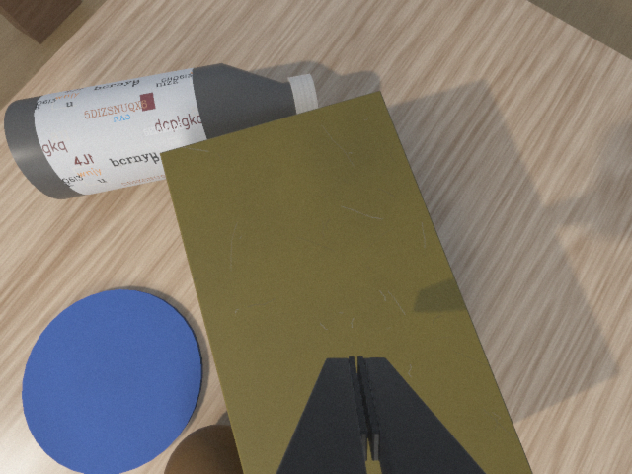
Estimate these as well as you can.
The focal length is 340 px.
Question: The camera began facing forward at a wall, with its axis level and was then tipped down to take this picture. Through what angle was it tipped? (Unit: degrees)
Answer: 79 degrees

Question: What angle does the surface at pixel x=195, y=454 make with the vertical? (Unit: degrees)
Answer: 41 degrees

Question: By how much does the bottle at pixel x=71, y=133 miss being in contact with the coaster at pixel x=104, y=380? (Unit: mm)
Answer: 60 mm

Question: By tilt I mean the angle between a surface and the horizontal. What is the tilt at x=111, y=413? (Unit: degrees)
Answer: 0 degrees

